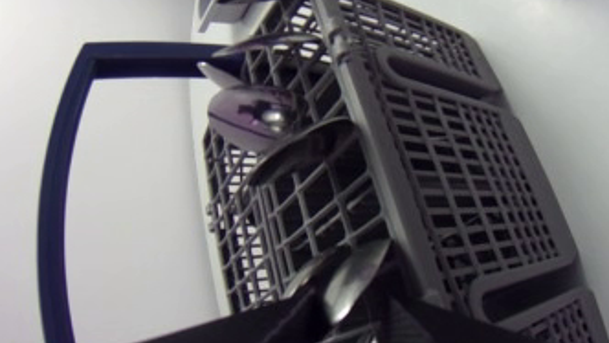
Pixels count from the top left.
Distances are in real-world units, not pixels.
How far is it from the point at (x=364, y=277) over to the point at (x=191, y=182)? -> 64.7 centimetres.
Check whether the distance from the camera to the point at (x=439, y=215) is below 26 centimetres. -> Yep.
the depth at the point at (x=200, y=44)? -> 20.7 centimetres.
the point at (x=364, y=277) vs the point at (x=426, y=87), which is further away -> The point at (x=426, y=87).
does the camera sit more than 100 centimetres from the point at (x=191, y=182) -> Nope.
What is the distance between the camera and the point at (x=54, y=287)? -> 11.7 centimetres.
